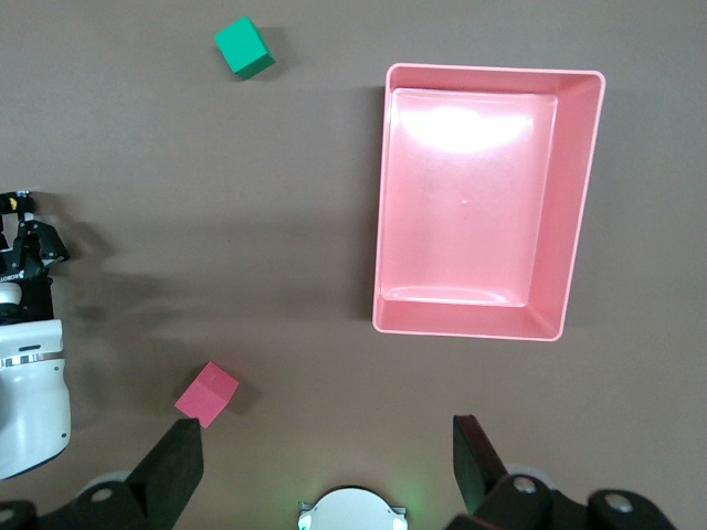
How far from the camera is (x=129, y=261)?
65.1 cm

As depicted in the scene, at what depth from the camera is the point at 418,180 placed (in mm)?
600

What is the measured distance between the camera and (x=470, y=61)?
1.839ft

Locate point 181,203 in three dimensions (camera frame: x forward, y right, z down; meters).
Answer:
(0.625, -0.256, -0.093)

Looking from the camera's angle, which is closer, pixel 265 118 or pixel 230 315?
pixel 265 118

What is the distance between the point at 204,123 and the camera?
59.6cm

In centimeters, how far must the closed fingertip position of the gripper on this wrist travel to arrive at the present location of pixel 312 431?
59.2

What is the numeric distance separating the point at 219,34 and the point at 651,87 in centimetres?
56.0

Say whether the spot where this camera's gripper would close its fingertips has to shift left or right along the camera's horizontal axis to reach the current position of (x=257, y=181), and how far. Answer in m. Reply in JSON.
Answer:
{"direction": "left", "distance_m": 0.130}

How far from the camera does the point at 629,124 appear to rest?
57.0 cm

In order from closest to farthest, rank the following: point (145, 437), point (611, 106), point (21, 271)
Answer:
1. point (21, 271)
2. point (611, 106)
3. point (145, 437)

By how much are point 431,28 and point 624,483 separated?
30.58 inches

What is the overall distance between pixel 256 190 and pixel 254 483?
1.661 feet

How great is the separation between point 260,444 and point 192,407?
0.150 m

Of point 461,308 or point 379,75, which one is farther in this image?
point 461,308

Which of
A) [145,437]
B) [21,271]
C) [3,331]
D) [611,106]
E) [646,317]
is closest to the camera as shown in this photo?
[3,331]

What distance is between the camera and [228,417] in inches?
28.05

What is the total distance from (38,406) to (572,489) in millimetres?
787

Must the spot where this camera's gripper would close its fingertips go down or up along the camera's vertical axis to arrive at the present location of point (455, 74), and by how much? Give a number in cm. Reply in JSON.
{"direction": "up", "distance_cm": 28.5}

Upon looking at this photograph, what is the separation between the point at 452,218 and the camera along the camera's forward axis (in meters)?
0.612

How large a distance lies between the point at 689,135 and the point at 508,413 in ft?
1.562

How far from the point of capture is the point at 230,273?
64.9cm

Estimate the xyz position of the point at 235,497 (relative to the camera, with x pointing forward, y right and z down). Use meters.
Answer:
(0.753, -0.213, 0.410)

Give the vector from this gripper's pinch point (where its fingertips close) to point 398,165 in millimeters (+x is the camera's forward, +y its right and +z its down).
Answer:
(432, 70, -202)

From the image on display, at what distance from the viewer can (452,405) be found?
0.687 meters

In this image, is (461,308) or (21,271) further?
(461,308)

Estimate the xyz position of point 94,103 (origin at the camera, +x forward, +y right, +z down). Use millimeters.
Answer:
(595, -368, -230)
